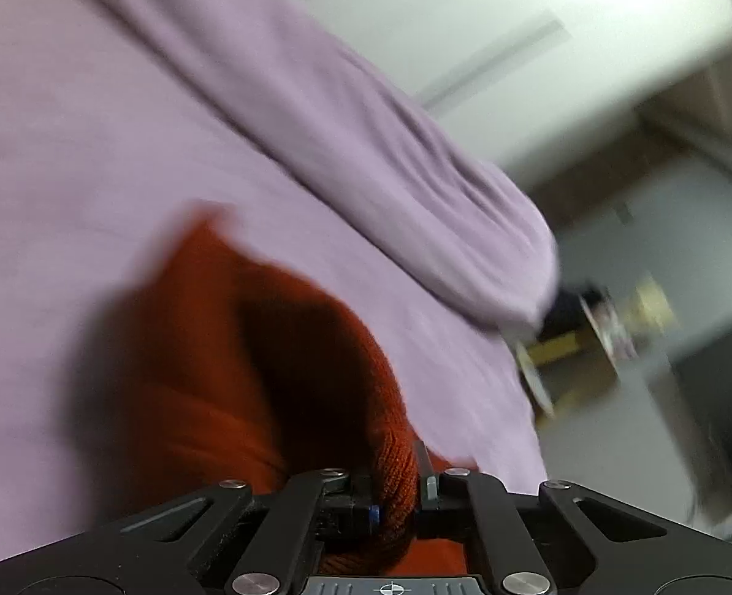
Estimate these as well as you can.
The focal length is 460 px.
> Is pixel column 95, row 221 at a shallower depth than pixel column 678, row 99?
yes
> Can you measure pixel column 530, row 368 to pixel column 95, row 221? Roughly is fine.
7 feet
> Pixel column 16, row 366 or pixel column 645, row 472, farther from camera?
pixel column 645, row 472
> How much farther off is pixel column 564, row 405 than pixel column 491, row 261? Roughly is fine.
4 feet
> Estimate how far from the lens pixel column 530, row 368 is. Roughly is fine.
7 feet
